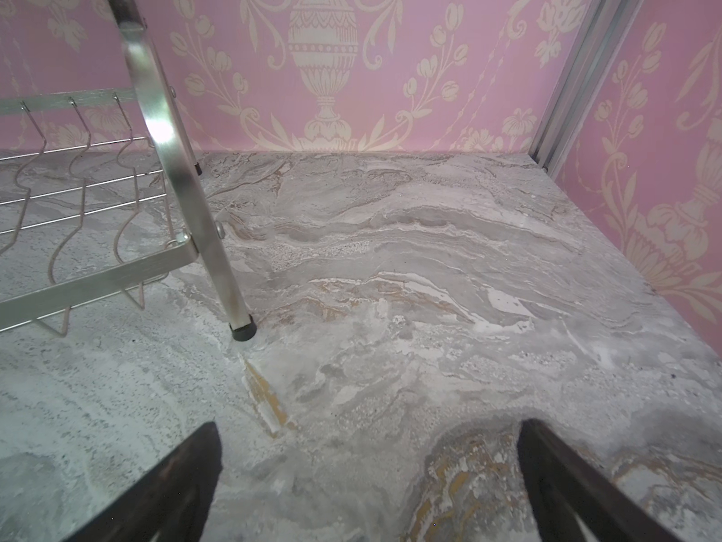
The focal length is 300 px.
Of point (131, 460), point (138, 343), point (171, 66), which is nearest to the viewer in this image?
point (131, 460)

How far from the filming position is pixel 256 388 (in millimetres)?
191

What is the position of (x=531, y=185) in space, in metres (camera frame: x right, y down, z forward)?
(0.209, -0.098, 0.364)

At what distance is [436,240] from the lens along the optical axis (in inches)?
11.42

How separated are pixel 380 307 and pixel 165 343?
0.151m

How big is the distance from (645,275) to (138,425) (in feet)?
1.535

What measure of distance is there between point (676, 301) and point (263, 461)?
39.5 centimetres

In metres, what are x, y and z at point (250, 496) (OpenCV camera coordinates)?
(-0.055, 0.105, 0.155)

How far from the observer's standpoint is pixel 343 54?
0.361 m

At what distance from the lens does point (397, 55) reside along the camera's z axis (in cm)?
36.5

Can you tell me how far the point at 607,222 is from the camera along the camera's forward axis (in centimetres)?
37.1

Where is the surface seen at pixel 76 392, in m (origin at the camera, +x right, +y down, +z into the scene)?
(-0.169, 0.068, 0.186)

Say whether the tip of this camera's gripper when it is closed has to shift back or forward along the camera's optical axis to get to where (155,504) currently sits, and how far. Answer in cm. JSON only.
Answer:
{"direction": "back", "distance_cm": 2.7}

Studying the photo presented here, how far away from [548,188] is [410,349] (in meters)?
0.284

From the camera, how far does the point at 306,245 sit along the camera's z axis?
280mm

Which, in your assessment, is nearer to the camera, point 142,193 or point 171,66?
point 142,193

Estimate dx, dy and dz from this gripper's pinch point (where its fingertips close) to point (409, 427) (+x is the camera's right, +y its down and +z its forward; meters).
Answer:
(0.027, 0.037, 0.083)

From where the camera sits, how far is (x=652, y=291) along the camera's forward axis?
0.252 m

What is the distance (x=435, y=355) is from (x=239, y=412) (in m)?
0.128

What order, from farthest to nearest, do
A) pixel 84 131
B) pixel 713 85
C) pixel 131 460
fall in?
pixel 84 131 > pixel 713 85 > pixel 131 460

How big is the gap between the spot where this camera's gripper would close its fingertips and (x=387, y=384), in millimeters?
102

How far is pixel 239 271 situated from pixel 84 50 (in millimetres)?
324

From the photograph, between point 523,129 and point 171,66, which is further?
point 523,129

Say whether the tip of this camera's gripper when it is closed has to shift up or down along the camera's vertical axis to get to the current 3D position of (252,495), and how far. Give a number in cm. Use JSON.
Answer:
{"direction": "down", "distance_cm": 5.6}

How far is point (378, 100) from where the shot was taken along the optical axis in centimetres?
39.9

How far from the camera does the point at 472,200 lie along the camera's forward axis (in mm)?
338

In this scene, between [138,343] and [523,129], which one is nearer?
[138,343]
